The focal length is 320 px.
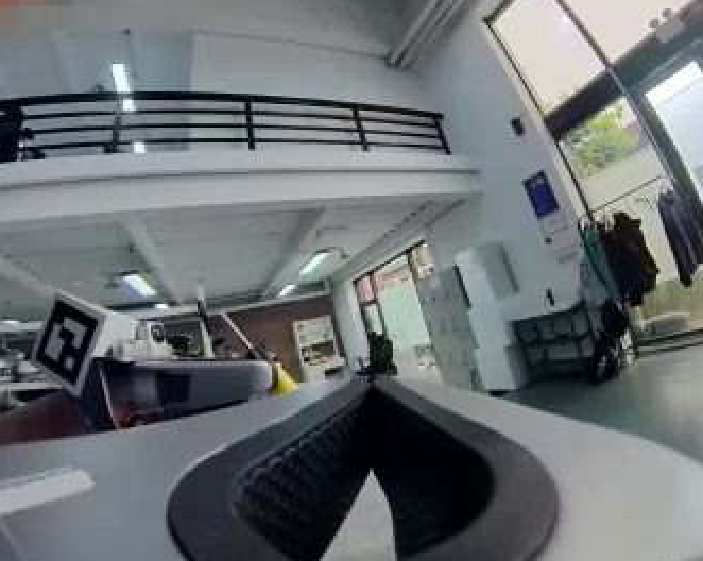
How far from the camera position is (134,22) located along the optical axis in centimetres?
275.9

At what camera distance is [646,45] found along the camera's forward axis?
1715 mm

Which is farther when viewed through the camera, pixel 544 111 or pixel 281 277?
pixel 281 277

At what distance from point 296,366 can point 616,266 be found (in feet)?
18.85

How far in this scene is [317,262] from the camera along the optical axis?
4993 mm

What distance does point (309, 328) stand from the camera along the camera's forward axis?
22.157 ft

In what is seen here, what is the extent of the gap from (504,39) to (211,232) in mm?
4417

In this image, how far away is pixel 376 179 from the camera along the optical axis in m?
3.15

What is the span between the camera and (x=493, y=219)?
3.61 m

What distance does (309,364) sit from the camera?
663.3 centimetres

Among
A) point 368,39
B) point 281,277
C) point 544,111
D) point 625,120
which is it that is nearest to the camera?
point 625,120

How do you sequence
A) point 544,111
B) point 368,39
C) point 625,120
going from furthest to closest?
point 368,39 > point 544,111 > point 625,120

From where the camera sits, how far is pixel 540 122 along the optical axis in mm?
2880

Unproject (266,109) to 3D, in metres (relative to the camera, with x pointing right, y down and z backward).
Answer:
(-0.975, -1.863, -3.183)

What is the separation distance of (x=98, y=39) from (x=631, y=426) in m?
7.62

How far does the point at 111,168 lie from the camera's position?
7.034 ft

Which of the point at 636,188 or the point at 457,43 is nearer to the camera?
the point at 636,188

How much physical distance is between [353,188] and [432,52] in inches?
109.41

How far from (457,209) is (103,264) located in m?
4.73

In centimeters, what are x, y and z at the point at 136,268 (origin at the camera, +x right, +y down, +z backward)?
(-278.3, -6.7, -380.8)

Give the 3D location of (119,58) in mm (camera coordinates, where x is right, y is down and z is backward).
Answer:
(-3958, -3467, -3906)

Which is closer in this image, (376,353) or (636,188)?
(636,188)

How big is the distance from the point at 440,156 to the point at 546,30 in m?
2.00
